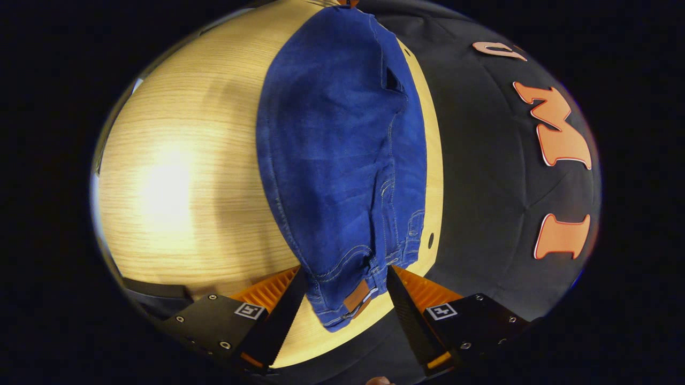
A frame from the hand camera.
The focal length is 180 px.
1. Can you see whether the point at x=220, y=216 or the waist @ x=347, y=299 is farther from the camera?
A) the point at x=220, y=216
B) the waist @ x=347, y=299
B
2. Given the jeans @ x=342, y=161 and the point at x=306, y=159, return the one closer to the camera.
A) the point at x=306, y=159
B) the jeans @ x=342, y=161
A
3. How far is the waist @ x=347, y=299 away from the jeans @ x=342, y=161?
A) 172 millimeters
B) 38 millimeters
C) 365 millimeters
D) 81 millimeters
A
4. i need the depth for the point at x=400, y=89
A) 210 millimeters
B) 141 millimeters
A
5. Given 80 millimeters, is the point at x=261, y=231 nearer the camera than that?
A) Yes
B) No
B
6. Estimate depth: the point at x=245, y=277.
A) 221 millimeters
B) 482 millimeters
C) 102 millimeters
C
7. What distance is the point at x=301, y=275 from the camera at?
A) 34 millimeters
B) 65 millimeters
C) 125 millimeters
C
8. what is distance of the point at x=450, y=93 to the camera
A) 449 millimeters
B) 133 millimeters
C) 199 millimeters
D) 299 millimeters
A
